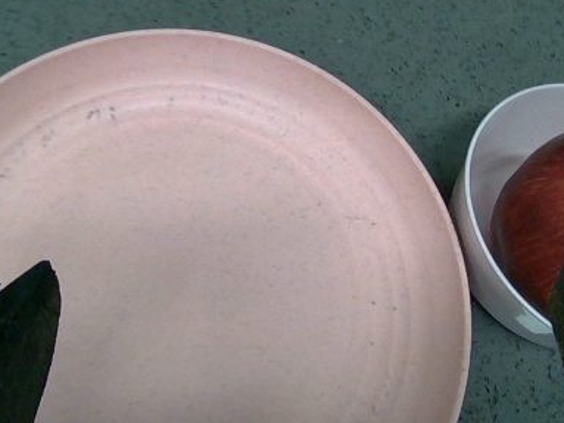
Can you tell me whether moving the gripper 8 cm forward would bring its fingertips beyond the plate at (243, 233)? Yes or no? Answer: no
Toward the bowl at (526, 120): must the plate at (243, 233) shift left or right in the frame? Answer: right
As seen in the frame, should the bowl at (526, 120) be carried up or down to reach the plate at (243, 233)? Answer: down
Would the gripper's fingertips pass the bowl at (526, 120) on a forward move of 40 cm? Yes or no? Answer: yes
